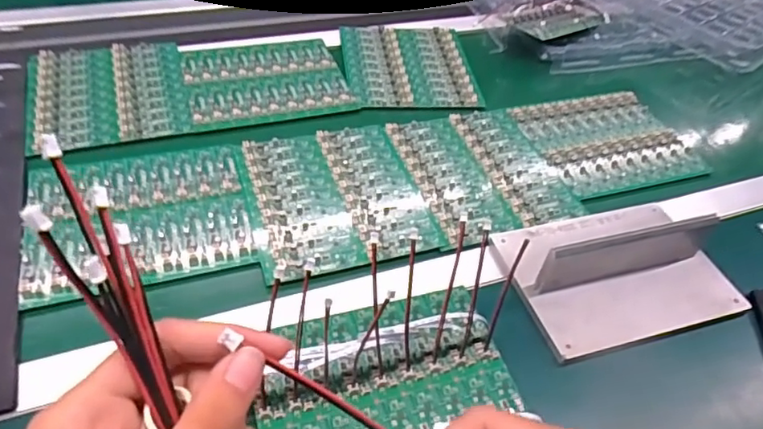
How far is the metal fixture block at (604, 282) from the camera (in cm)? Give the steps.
Endpoints: (501, 272), (716, 215)
True size ≈ 20.4 cm
Apparent size = √((716 − 501)² + (272 − 215)²) = 222 px
Focal length ≈ 560 px
Depth = focal length × true size / apparent size = 560 × 20.4 / 222 = 51.5 cm
